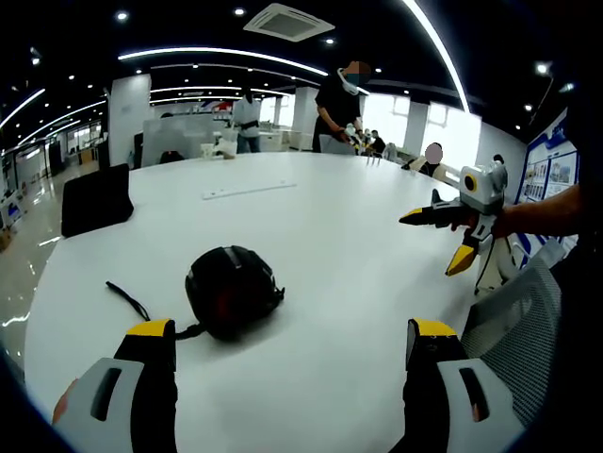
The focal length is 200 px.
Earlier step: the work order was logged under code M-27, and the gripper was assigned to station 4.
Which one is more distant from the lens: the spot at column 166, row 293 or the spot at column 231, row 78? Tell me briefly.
The spot at column 231, row 78 lies farther out.
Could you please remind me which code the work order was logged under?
M-27
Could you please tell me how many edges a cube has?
A cube has twelve edges.
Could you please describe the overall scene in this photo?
A wide-angle view shows a large white table in a bright indoor space with a dark ceiling and curved strip lights. A rounded black object with a strap or cord lies on the table, and gripper jaws with yellow tips reach in from the bottom edge. Several people are around the far side and right of the table, one of them holding a similar yellow-tipped gripper.
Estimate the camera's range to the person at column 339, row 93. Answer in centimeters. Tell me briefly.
Roughly 139.9cm.
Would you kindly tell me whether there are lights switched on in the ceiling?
Yes, there are.
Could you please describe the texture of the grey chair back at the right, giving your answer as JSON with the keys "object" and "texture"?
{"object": "grey chair back", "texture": "mesh"}
